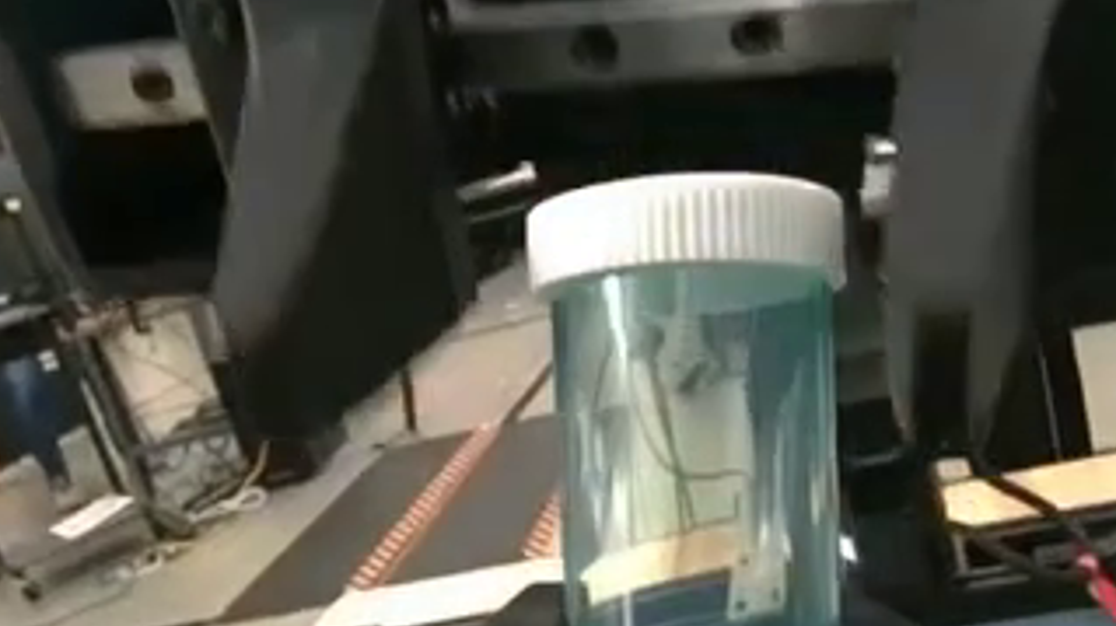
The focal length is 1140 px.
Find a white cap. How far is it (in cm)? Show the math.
Pixel: (687, 218)
Opposite edges: (529, 233), (840, 229)
Size in the image = √((840 - 529)² + (233 - 229)²) = 311 px
Physical size ≈ 2.6 cm
Depth = focal length · physical size / size in the image = 1140 · 2.6 / 311 = 9.5 cm
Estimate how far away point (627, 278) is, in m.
0.09
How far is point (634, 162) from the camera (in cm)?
15.4
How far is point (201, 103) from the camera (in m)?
0.15
